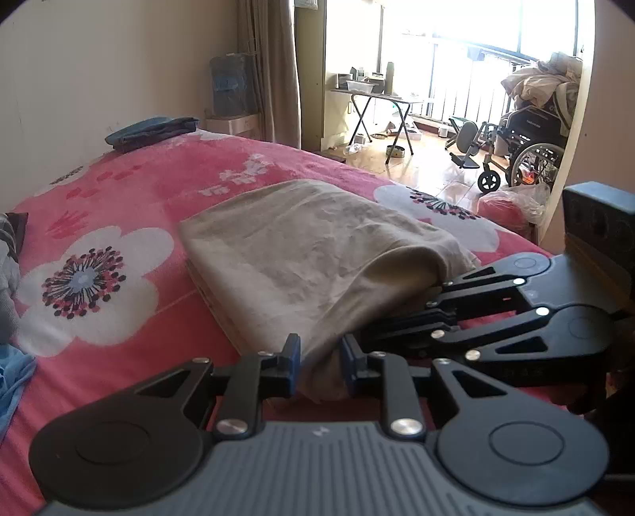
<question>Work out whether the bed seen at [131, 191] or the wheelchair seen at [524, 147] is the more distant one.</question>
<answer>wheelchair</answer>
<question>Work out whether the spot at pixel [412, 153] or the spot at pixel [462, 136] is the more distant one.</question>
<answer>spot at pixel [412, 153]</answer>
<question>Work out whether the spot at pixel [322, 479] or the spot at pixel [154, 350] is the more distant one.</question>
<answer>spot at pixel [154, 350]</answer>
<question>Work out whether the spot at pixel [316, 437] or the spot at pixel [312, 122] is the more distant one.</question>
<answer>spot at pixel [312, 122]</answer>
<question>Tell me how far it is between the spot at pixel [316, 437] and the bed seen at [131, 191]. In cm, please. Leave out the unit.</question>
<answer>54</answer>
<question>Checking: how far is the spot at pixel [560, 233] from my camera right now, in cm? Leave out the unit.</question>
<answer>97</answer>
